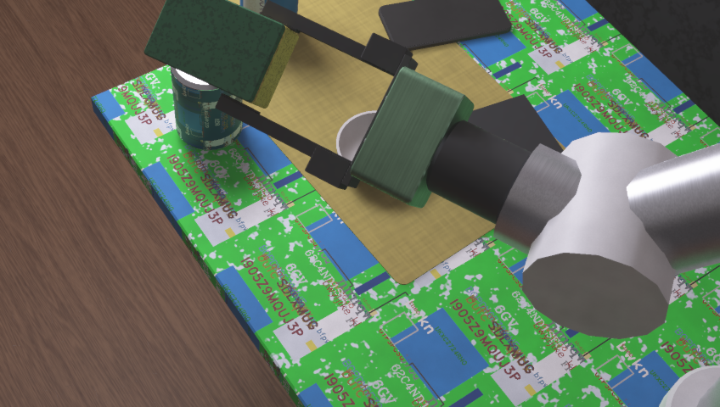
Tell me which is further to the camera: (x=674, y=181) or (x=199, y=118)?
(x=199, y=118)

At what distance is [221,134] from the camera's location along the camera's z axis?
3.654ft

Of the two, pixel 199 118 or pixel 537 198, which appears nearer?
pixel 537 198

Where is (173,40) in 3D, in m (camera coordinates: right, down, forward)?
(-0.142, -0.124, 0.783)

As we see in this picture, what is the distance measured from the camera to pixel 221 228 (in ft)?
3.548

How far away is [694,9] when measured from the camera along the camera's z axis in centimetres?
143.0

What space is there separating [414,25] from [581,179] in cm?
60.8

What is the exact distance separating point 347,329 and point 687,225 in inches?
17.83

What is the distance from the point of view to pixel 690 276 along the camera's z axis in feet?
3.610

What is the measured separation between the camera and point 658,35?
151.1 centimetres

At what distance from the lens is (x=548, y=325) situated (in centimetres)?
105.2

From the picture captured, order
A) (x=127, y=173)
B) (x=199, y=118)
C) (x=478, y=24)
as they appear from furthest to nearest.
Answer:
(x=127, y=173) → (x=478, y=24) → (x=199, y=118)

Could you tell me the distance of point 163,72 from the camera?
1.194 meters

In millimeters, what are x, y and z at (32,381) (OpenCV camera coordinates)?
(-540, 294, 1700)

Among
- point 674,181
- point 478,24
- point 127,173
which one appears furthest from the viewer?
point 127,173

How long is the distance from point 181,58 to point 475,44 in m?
0.562

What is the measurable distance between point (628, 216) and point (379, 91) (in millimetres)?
579

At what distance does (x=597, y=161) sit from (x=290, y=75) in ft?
1.899

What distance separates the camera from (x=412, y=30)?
1254 millimetres

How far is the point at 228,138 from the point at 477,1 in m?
0.381

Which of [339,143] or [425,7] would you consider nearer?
[339,143]

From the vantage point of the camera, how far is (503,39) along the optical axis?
1272mm

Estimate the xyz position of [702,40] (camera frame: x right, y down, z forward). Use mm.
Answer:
(480, -229, 1442)
